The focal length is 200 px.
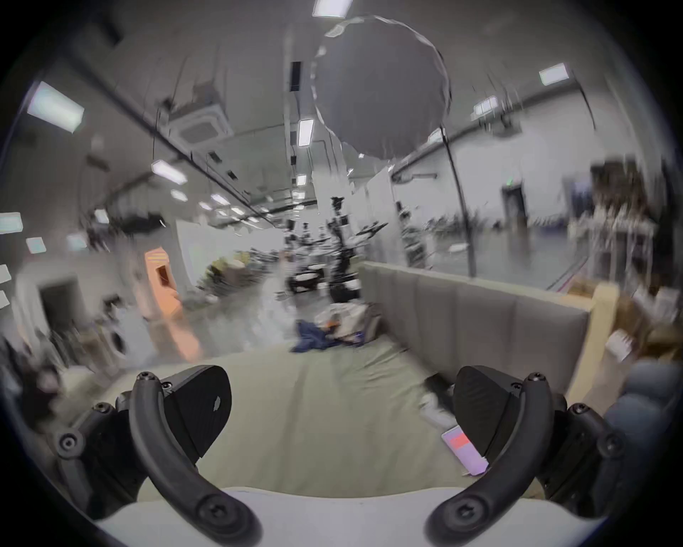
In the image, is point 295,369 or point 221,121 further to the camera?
point 221,121

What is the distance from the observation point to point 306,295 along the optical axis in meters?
3.983

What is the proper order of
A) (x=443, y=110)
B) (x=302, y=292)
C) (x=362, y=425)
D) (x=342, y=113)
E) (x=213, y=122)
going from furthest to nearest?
(x=302, y=292), (x=213, y=122), (x=342, y=113), (x=443, y=110), (x=362, y=425)

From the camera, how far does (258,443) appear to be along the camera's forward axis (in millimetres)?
443

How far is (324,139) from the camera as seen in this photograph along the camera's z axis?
573.3cm

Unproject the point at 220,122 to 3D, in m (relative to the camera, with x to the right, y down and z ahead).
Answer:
(-1.968, -2.456, 2.288)

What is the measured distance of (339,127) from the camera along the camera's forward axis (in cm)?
104.6

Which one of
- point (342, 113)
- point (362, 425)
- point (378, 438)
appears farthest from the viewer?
point (342, 113)

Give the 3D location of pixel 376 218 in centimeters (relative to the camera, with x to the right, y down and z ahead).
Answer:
(61.6, -95.8, 340.6)

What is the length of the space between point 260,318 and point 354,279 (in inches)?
67.49

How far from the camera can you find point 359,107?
0.854m

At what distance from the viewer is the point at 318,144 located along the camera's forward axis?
18.992 ft

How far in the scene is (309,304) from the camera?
11.042 ft

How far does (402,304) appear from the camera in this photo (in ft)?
2.410

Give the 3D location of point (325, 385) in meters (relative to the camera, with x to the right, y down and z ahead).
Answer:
(-0.060, 0.426, 0.699)

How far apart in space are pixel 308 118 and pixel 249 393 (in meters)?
4.486

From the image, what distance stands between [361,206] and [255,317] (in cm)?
295.8

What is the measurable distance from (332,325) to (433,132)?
109.6 centimetres

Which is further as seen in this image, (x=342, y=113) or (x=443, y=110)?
(x=342, y=113)

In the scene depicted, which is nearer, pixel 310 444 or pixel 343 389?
pixel 310 444

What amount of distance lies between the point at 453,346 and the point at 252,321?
3201 millimetres

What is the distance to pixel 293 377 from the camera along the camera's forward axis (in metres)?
0.786

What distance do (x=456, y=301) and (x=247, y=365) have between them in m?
1.018
